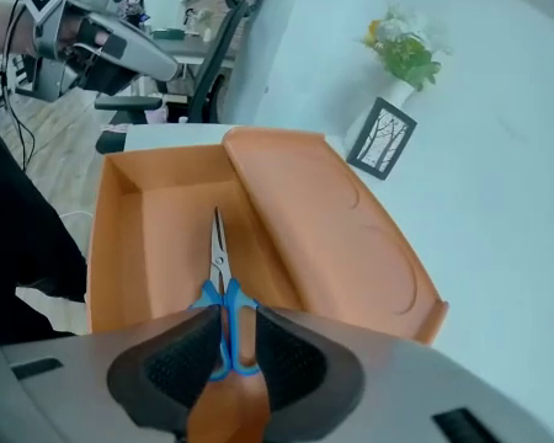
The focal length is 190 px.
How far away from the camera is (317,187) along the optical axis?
0.655 feet

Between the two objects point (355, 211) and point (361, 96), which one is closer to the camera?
point (355, 211)

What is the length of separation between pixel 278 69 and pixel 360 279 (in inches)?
31.39

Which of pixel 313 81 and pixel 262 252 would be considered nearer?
pixel 262 252

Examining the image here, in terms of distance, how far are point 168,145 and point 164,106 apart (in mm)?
711

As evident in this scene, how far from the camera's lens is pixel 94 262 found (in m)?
0.095

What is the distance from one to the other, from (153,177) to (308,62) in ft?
2.644

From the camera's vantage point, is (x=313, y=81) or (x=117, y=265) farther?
(x=313, y=81)

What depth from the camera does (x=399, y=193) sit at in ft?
1.564

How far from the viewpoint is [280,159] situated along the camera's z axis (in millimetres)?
205

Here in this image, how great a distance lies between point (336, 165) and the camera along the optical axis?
0.775 feet

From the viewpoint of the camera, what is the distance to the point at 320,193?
0.644ft

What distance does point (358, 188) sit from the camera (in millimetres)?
223

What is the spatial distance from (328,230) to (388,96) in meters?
0.586

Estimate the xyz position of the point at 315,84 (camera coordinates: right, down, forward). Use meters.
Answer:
(0.188, -0.571, 0.688)

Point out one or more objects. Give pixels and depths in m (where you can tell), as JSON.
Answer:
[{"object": "scissors", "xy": [225, 293]}, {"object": "open orange container", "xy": [152, 244], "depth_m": 0.168}]

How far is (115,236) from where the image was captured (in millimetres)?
142

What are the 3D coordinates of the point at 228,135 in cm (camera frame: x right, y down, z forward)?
(-5.2, -9.6, 19.1)
